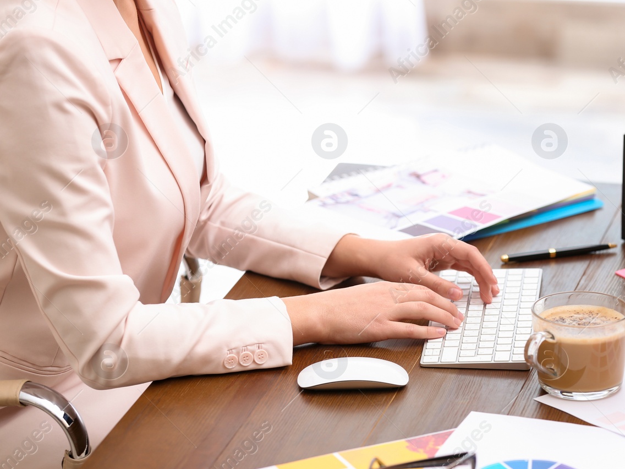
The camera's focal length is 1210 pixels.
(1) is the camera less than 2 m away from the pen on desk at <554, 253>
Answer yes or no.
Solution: Yes.
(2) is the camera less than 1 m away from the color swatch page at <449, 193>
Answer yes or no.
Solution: No.
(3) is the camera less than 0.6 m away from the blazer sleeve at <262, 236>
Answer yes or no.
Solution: No.
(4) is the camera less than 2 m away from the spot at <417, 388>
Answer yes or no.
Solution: Yes.
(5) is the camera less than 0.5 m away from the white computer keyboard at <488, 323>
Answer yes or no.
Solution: No.
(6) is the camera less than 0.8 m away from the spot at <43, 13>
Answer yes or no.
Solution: No.
